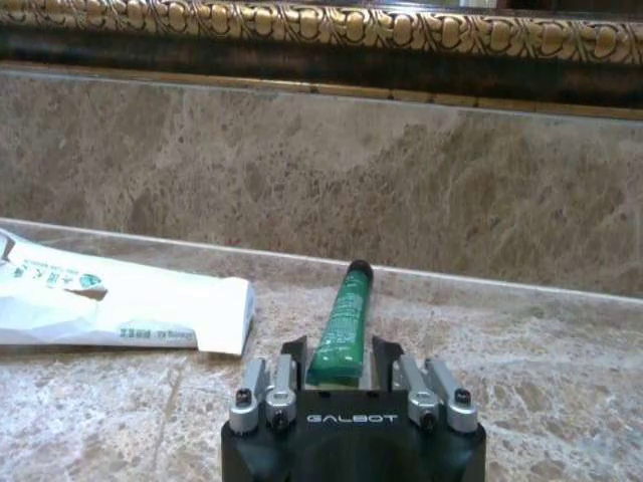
Q: Which lies at a shorter distance from the camera: pixel (556, 245) or the green tube located at (341, 323)? Reply in plain English.
A: Of pixel (556, 245) and the green tube located at (341, 323), the lower depth value goes to the green tube located at (341, 323).
Q: The green tube located at (341, 323) and pixel (49, 67): distance, in cm? Reply in plain English.
A: Straight-line distance, the green tube located at (341, 323) to pixel (49, 67): 34.6 cm.
Q: Depth to pixel (193, 91), please. Answer in cm. Reply in plain English.
A: The camera is separated from pixel (193, 91) by 31.2 cm.
Q: Which one is closer up, pixel (54, 130) or pixel (484, 93)? Reply in plain English.
A: Pixel (54, 130) and pixel (484, 93) differ in depth, and the closer of them is pixel (484, 93).
Q: Is pixel (49, 67) farther from the camera than pixel (600, 89)? (Y/N)
A: Y
Q: Need depth of pixel (607, 188) from the camera. Answer in cm. Reply in plain English.
A: Measured from the camera, pixel (607, 188) is 29.0 cm away.
